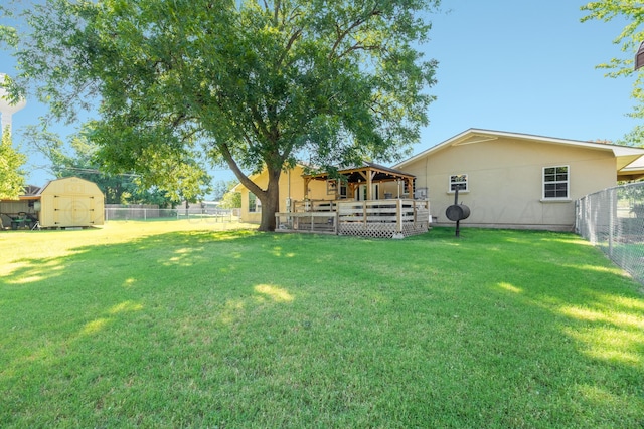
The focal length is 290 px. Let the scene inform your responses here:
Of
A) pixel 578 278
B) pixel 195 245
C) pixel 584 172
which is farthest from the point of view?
pixel 584 172

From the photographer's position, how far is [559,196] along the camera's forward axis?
12.3m

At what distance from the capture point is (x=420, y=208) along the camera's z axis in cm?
1192

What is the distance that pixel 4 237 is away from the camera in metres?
11.3

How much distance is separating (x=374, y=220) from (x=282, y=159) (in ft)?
14.2

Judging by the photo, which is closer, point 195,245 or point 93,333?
point 93,333

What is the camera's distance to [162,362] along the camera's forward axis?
2.13 m

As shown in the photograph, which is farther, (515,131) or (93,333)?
(515,131)

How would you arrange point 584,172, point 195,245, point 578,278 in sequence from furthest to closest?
point 584,172 > point 195,245 > point 578,278

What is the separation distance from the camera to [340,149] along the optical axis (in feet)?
35.5

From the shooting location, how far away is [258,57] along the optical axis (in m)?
9.59

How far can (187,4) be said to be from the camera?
27.5 ft

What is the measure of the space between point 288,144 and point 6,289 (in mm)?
8285

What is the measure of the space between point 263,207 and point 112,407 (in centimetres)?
1202

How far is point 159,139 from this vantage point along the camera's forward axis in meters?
9.48

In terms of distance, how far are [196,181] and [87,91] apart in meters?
5.89

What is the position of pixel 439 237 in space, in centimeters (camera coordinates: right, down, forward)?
(404, 80, 1000)

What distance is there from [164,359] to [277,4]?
44.6 feet

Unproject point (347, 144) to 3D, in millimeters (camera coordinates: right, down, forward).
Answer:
(974, -2675, 11016)

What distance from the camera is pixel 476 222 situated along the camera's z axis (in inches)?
557

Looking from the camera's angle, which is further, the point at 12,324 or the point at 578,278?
the point at 578,278

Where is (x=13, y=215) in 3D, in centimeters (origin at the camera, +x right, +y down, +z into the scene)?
(-1741, 6, 1638)

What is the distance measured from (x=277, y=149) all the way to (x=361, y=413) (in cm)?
1085
